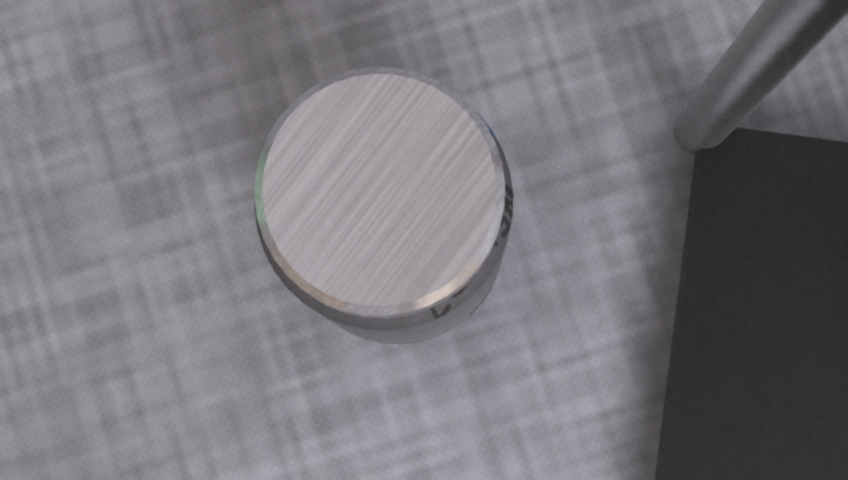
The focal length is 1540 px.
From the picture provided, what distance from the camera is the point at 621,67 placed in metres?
0.451

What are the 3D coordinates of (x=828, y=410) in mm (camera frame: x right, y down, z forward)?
(112, 47, 428)

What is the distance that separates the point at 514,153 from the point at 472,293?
101 mm

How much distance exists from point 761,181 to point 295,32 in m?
0.142

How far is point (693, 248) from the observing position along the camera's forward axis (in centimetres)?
43.4

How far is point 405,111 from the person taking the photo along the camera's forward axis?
34.1 centimetres

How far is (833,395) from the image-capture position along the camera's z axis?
42.8 cm

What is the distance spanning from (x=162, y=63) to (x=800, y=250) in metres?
0.192

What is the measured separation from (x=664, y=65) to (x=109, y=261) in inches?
6.75

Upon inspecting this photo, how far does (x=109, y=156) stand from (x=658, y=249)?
0.162 meters

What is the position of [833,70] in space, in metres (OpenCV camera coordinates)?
(0.119, -0.049, 0.450)

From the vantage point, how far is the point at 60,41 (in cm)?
45.6

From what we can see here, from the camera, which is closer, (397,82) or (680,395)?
(397,82)

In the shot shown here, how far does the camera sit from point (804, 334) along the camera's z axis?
430 millimetres

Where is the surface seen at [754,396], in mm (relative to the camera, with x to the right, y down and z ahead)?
(92, 43, 429)

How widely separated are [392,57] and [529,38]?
4.1cm

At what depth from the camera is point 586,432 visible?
1.445 ft

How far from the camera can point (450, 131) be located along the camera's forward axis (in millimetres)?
340

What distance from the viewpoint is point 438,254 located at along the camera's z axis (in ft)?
1.108

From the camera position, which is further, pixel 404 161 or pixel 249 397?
pixel 249 397

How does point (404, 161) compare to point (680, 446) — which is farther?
point (680, 446)
